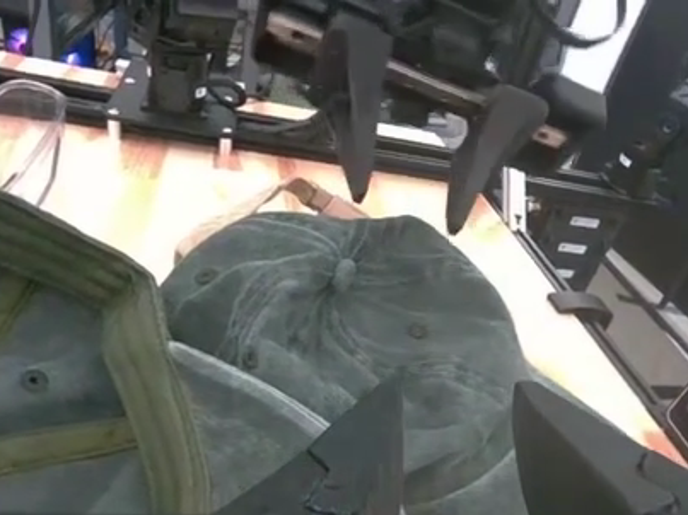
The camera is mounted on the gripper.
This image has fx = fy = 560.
the fabric at (326, 300) camera distance ... 25.6 centimetres
the fabric at (326, 300) L/R ... left
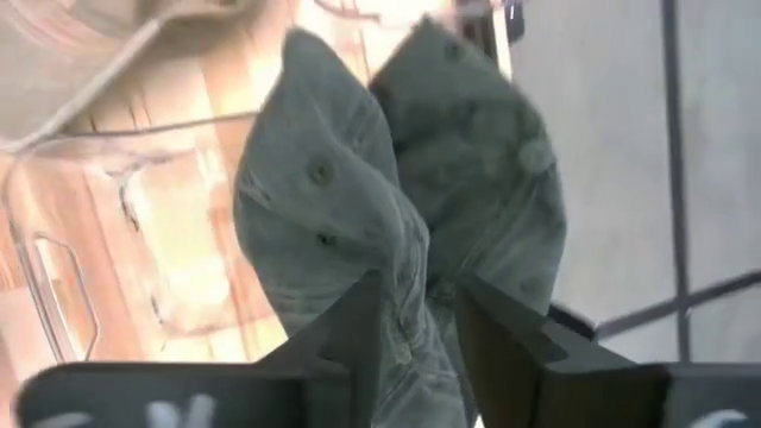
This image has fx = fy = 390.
the beige hat camera distance ... 25.9 centimetres
the beige hat L/R ... left
